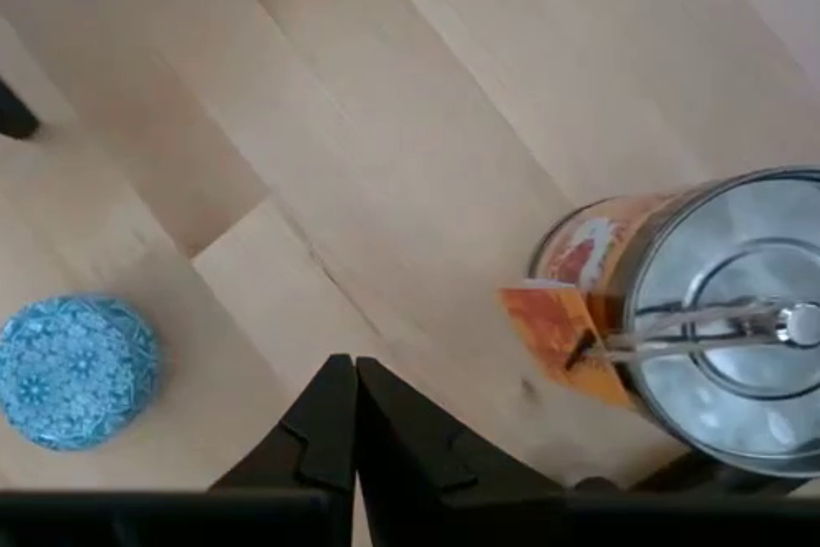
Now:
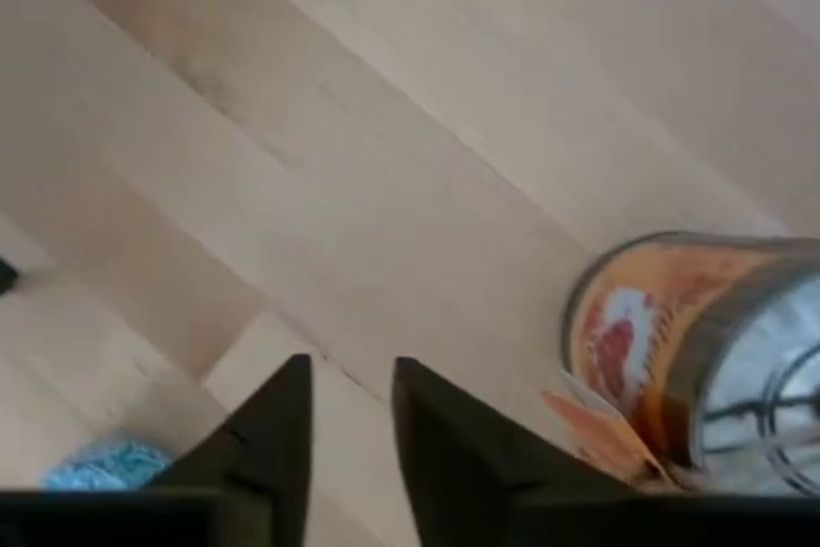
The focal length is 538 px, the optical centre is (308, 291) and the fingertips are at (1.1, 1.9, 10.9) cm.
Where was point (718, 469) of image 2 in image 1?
[643, 328]
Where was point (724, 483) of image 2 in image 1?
[646, 338]
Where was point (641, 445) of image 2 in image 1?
[583, 321]
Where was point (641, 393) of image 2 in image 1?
[591, 288]
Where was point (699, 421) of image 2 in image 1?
[633, 304]
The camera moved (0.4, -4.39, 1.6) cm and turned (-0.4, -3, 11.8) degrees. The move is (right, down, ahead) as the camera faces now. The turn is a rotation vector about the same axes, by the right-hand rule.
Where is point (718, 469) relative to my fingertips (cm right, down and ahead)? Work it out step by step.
Match in image 1: (643, 328)
Lens distortion: small
With the camera's turn undone = (643, 328) rotated by (0.4, 3, -11.8) degrees = (683, 251)
Parallax in y = 251 - 469 = -218 px
Pixels from centre = 251 - 291 = -40 px
Depth = (focal length × move down - pixels from centre × move ahead) / parallax = (538 × (-4.39) - (-40) × 1.6) / (-218) = (-2361.82 - (-64)) / (-218) = -2297.82 / (-218) = 10.5 cm
Right of the camera ≈ 8.1 cm
Down from the camera ≈ 3.6 cm
From the fingertips = (right, down, depth) - fingertips = (8.1, 3.6, 10.5) - (1.1, 1.9, 10.9) = (7.0, 1.7, -0.4) cm
If I closed now, would that point be between the fingertips? no
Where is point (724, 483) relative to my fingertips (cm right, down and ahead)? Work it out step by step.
Match in image 1: (646, 338)
Lens distortion: small
With the camera's turn undone = (646, 338) rotated by (0.4, 3, -11.8) degrees = (689, 260)
Parallax in y = 260 - 483 = -223 px
Pixels from centre = 260 - 291 = -31 px
Depth = (focal length × move down - pixels from centre × move ahead) / parallax = (538 × (-4.39) - (-31) × 1.6) / (-223) = (-2361.82 - (-49.6)) / (-223) = -2312.22 / (-223) = 10.4 cm
Right of the camera ≈ 8.2 cm
Down from the camera ≈ 3.8 cm
From the fingertips = (right, down, depth) - fingertips = (8.2, 3.8, 10.4) - (1.1, 1.9, 10.9) = (7.1, 1.9, -0.5) cm
If I closed now, would that point be between the fingertips? no
